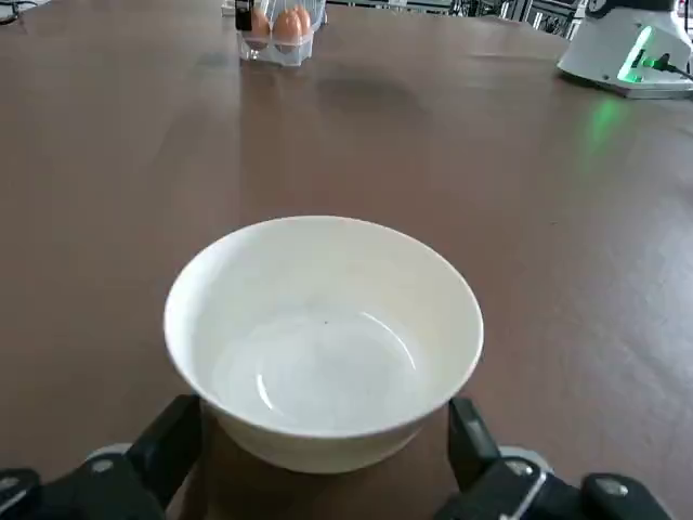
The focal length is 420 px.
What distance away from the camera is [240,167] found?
34.9cm

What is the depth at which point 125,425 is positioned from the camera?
0.17 metres

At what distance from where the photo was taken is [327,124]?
44.6cm

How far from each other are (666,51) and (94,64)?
844 mm

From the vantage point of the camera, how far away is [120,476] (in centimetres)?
9.2

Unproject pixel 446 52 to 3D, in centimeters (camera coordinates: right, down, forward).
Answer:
(18.8, -40.9, 80.0)

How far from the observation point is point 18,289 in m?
0.22

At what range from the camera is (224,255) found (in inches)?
7.19

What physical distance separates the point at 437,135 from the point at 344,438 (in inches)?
15.21

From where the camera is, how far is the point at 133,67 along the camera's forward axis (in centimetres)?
54.5

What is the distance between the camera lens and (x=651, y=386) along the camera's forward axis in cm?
20.6

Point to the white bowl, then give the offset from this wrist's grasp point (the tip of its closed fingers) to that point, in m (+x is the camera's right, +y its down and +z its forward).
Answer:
(326,337), offset (-0.002, -0.016, 0.048)

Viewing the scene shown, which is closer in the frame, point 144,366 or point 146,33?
point 144,366

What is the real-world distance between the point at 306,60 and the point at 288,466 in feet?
2.12

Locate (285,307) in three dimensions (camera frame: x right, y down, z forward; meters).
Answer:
(-0.031, 0.020, 0.209)

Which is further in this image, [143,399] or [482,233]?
[482,233]

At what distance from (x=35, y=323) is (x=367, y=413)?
0.17 m

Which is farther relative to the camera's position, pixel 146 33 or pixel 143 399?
pixel 146 33
